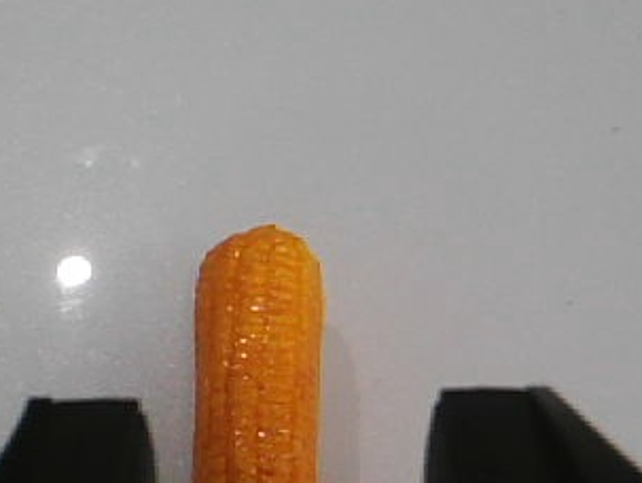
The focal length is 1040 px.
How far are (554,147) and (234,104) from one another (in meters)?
0.134

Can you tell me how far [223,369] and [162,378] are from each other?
51 millimetres

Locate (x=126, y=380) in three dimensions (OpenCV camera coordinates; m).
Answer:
(-0.071, 0.050, 0.378)

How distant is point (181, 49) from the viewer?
45.9 centimetres

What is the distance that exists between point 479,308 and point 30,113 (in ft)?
0.676

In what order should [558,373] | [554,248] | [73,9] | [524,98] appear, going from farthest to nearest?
[73,9] → [524,98] → [554,248] → [558,373]

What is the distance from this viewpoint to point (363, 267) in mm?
401

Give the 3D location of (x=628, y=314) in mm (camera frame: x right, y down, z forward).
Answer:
(112, 26, 390)

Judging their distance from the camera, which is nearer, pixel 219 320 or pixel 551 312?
pixel 219 320

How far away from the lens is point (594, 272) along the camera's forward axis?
1.309ft

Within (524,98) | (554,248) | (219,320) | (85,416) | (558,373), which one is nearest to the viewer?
(85,416)

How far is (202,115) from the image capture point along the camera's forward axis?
0.440 metres

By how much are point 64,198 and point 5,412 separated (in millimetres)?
92

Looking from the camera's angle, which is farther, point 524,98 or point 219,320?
point 524,98

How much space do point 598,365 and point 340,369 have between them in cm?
9.1

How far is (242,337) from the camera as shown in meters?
0.338

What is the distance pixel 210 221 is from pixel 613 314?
6.12 inches

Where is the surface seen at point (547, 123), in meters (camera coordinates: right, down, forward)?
(0.094, -0.049, 0.436)

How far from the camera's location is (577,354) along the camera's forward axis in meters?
0.381

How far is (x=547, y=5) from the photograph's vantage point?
1.542ft

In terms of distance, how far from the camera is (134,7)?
47.3cm

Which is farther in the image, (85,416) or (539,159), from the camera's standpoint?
(539,159)

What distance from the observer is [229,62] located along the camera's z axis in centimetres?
45.5
